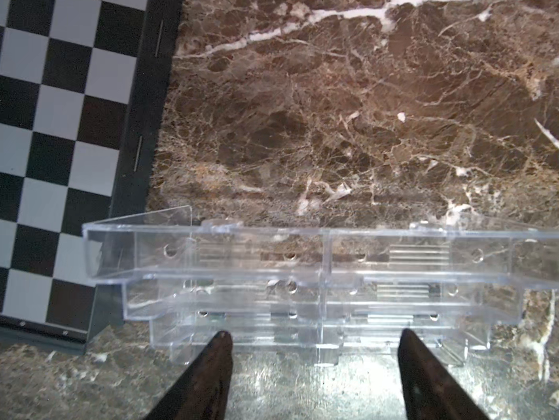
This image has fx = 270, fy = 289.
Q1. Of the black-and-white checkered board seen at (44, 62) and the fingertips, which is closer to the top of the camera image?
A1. The black-and-white checkered board seen at (44, 62) is closer to the top edge than the fingertips.

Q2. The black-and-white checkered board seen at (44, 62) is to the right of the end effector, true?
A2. no

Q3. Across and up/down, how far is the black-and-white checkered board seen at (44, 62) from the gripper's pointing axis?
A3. The gripper should go 0.167 meters to the left and 0.081 meters up.

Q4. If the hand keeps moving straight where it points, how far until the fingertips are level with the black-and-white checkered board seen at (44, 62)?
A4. Roughly 0.119 meters ahead of the tips.

